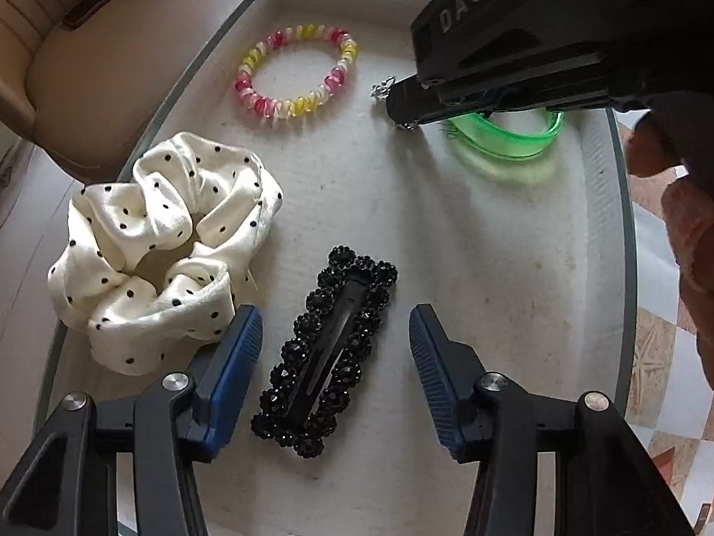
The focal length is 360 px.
Q: If this photo were cut into a left photo and a right photo, which one, left or right, would the tray located at (520,252) mostly fit into?
A: Right.
Q: If the image is given a quarter turn counterclockwise, would the white scrunchie end up above or below the dark star hair clip?
A: Below.
Q: Which direction word would guide someone correctly about where the white scrunchie is relative to the dark star hair clip, right or left?
A: Left.
